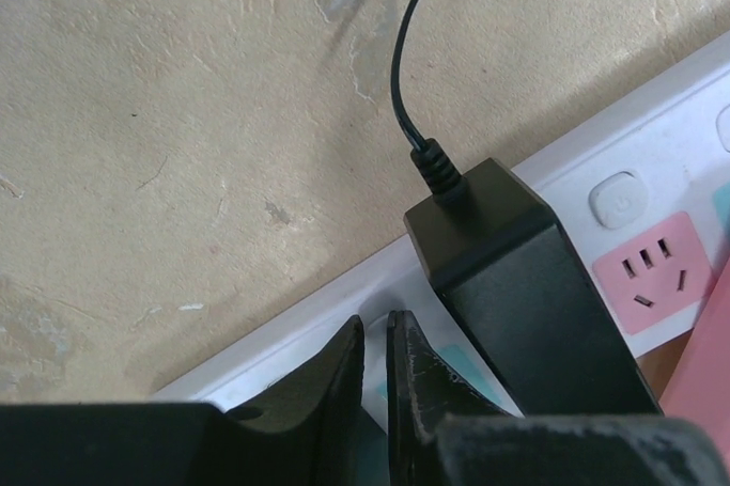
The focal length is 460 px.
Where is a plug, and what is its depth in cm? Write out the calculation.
Location: (501, 264)
Endpoints: (469, 338), (586, 273)
Apparent size = sqrt((586 - 469)^2 + (338 - 273)^2) = 134 px
True size ≈ 2.7 cm
Distance = focal length * true size / apparent size = 460 * 2.7 / 134 = 9.3 cm
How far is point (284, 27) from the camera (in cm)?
14.4
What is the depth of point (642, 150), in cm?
13.3
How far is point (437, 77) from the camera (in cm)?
15.2
